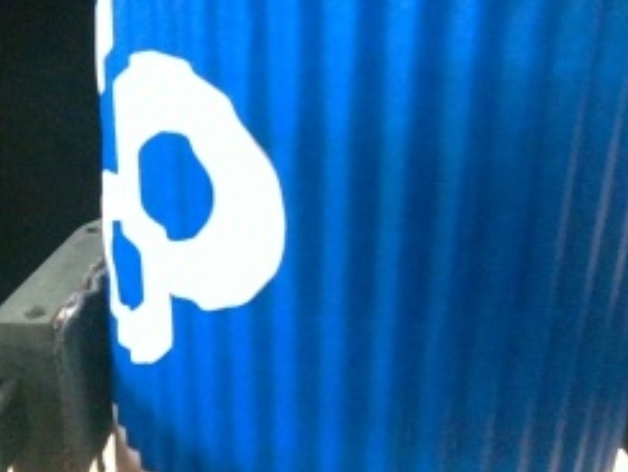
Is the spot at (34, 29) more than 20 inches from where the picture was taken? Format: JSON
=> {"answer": true}
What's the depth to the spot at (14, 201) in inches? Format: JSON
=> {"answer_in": 42.0}
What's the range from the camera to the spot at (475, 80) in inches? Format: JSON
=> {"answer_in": 1.8}
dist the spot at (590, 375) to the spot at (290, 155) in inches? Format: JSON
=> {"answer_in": 1.6}
